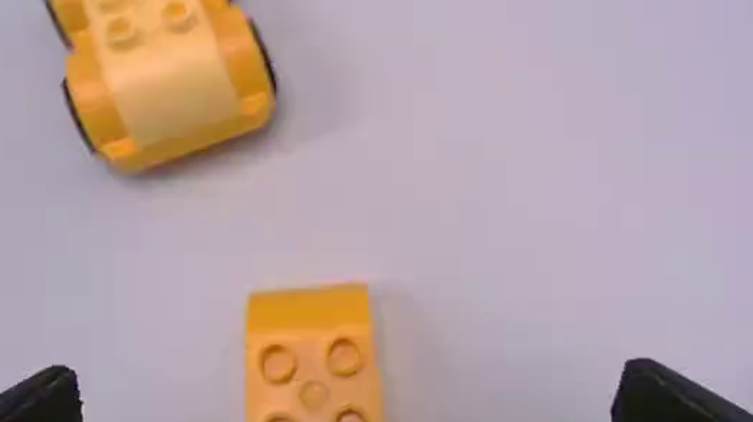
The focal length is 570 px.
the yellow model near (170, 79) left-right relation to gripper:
left
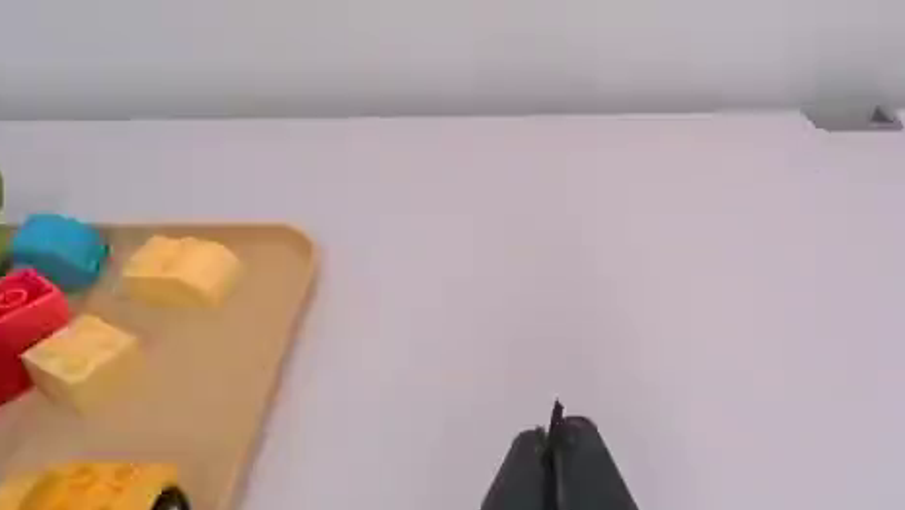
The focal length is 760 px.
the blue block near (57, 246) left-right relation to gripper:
left
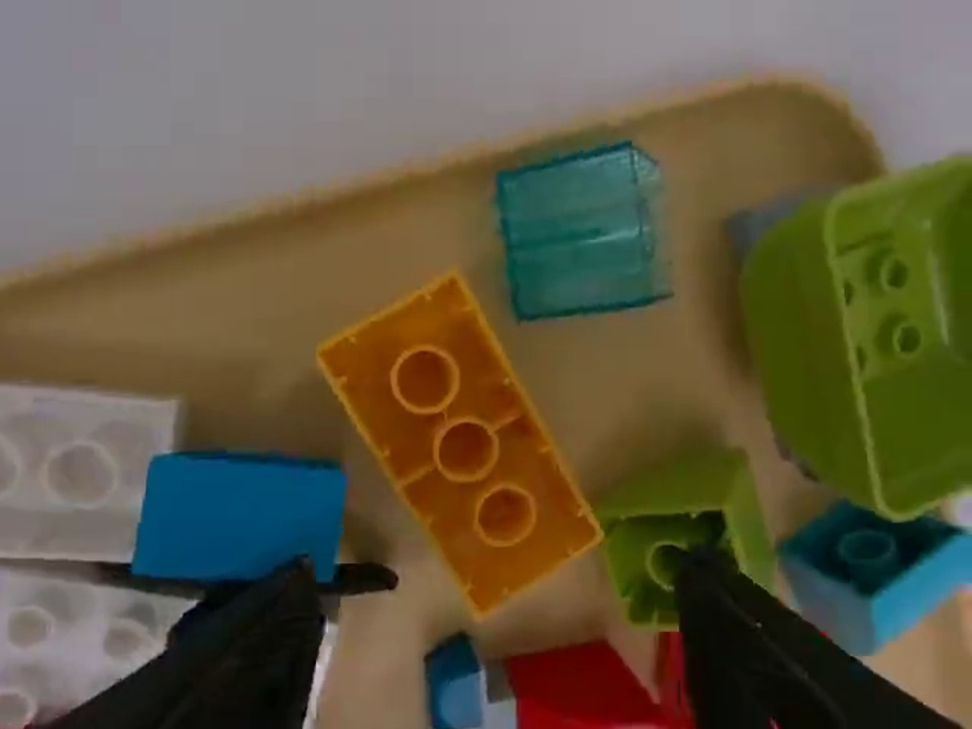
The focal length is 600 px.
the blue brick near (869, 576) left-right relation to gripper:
right
